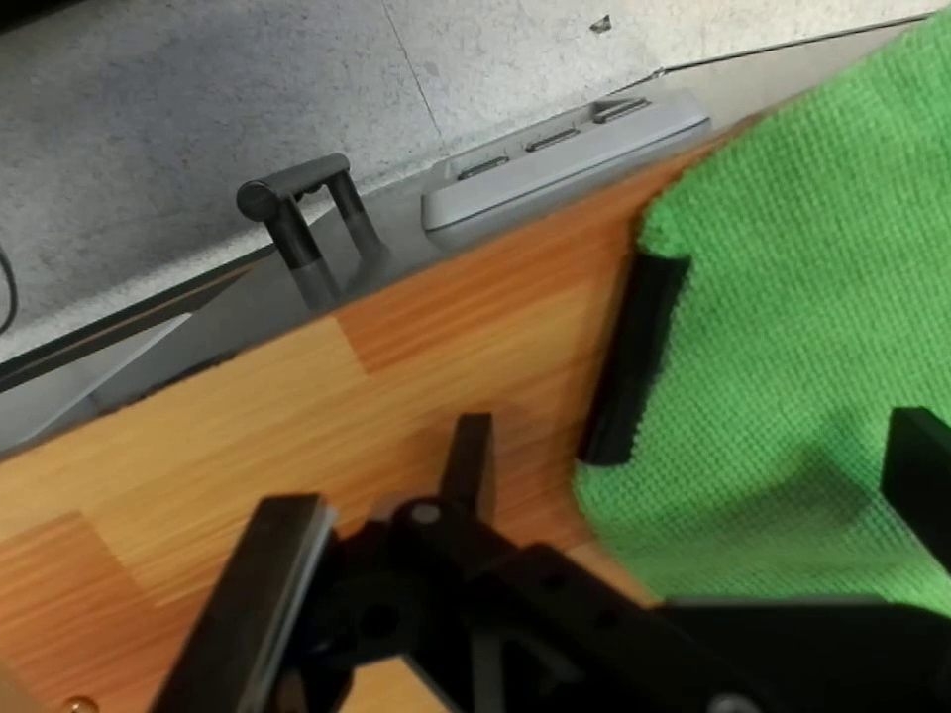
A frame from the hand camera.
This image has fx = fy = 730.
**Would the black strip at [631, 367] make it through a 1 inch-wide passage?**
Yes.

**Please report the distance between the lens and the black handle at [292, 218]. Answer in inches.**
~12.3 inches.

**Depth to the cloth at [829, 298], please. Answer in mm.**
~163 millimetres.

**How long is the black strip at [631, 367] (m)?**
~0.052 metres.

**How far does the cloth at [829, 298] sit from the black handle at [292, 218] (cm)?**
~23.7 centimetres.

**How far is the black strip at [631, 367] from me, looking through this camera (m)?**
~0.167 metres.

